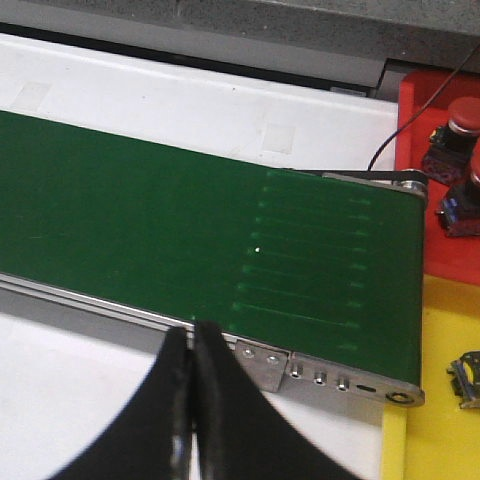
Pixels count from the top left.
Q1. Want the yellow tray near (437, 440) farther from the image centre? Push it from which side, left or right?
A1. left

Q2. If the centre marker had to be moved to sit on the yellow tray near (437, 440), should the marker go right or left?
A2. right

